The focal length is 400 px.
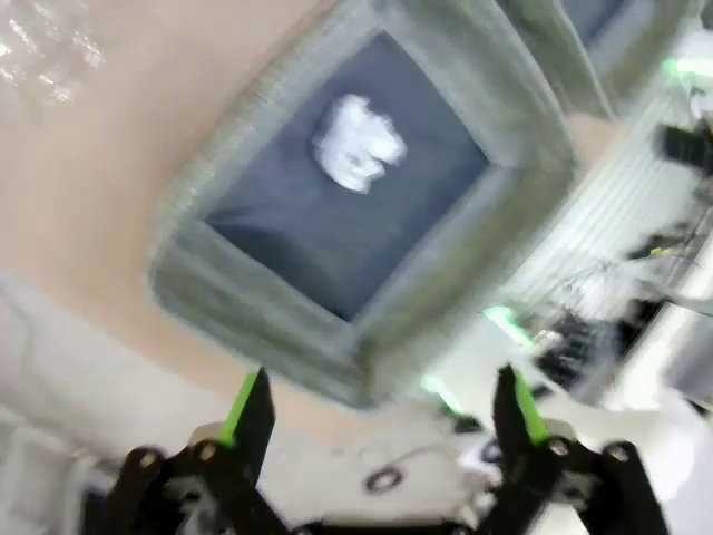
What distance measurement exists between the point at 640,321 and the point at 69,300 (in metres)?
1.038

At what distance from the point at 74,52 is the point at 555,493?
34.9 centimetres

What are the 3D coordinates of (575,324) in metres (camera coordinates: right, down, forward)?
(0.426, 0.102, 0.727)

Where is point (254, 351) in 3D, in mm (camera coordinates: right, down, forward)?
(-74, 54, 269)

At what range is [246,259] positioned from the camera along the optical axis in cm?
30.8

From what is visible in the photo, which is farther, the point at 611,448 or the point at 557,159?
the point at 557,159

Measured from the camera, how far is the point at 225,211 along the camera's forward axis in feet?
0.942

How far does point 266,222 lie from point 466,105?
0.192m

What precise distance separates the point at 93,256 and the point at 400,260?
26.2 centimetres

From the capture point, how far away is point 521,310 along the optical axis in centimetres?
65.0

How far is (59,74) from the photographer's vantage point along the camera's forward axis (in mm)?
202

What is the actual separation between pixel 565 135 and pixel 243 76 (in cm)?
24.5

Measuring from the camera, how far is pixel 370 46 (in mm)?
273

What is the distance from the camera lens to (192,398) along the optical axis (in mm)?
1123

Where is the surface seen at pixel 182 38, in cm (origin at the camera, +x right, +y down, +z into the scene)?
(-12.5, -16.3, 22.9)

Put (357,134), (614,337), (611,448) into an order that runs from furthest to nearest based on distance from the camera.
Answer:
(614,337) → (357,134) → (611,448)

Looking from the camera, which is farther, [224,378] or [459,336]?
[224,378]

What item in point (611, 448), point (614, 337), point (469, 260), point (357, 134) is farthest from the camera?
point (614, 337)

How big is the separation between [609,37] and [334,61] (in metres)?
0.329

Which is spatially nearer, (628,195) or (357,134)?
(357,134)

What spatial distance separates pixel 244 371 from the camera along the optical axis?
360 mm

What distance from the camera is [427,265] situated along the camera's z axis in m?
0.370

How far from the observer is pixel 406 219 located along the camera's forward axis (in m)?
0.345
